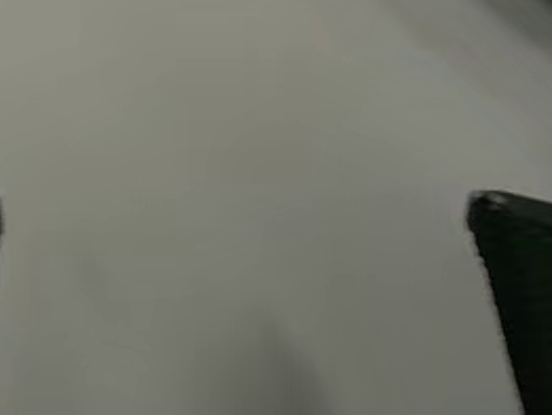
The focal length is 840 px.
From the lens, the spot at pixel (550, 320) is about 3.4 inches away.
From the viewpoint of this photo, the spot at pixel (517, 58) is 6.7 inches away.
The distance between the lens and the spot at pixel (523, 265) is 3.7 inches.
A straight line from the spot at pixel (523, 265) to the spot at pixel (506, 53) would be 3.4 inches long.
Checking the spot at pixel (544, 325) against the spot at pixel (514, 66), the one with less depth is the spot at pixel (544, 325).
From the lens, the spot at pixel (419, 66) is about 6.5 inches away.
